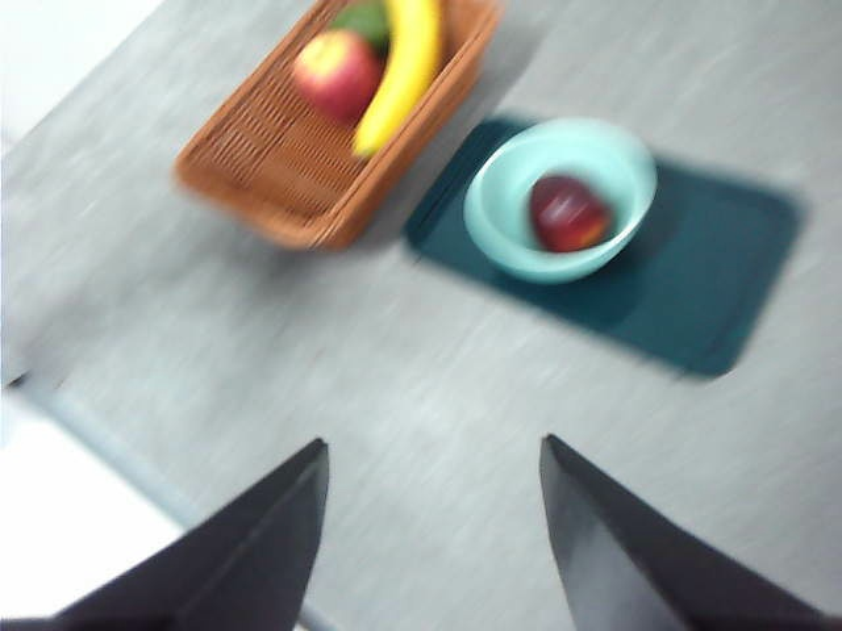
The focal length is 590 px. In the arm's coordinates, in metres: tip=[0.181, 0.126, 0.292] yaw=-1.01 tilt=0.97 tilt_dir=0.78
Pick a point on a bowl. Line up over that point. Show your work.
Bowl: at (588, 150)
Going straight down, the gripper lands at: (566, 607)
Offset right in the image ~ 0.054 m
Offset up in the image ~ 0.291 m
Image right, in the arm's axes = (cos(yaw), sin(yaw)) = (cos(-1.01), sin(-1.01)) = (0.532, -0.847)
Image up, in the arm's axes = (-sin(yaw), cos(yaw)) = (0.847, 0.532)
Move = offset right * image right + offset up * image up = 0.054 * (0.532, -0.847) + 0.291 * (0.847, 0.532) = (0.275, 0.109) m
Goal = tip + move = (0.181, 0.126) + (0.275, 0.109) = (0.456, 0.235) m
Distance to move = sqrt(0.275**2 + 0.109**2) = 0.296 m
Already lined up (within 0.02 m)? 0.296 >= 0.02, so no
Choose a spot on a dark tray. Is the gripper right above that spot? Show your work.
Dark tray: at (679, 296)
Going straight down, the gripper lands at: (566, 607)
Offset right in the image ~ 0.099 m
Offset up in the image ~ 0.191 m
Image right, in the arm's axes = (cos(yaw), sin(yaw)) = (cos(-1.01), sin(-1.01)) = (0.532, -0.847)
Image up, in the arm's axes = (-sin(yaw), cos(yaw)) = (0.847, 0.532)
Move = offset right * image right + offset up * image up = 0.099 * (0.532, -0.847) + 0.191 * (0.847, 0.532) = (0.214, 0.018) m
Goal = tip + move = (0.181, 0.126) + (0.214, 0.018) = (0.395, 0.144) m
Distance to move = sqrt(0.214**2 + 0.018**2) = 0.215 m
Lined up (within 0.02 m)? 0.215 >= 0.02, so no
